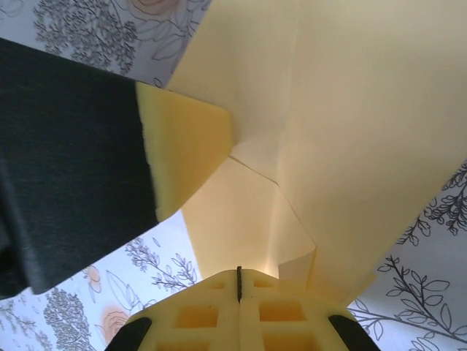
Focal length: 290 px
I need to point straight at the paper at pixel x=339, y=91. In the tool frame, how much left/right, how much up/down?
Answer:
3.1 centimeters right, 5.8 centimeters up
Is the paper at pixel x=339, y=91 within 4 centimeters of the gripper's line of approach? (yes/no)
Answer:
no
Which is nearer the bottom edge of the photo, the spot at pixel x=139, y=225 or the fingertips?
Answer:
the fingertips
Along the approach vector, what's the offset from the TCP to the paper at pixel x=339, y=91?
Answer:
around 2.2 centimeters
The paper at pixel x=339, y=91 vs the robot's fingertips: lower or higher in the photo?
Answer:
higher
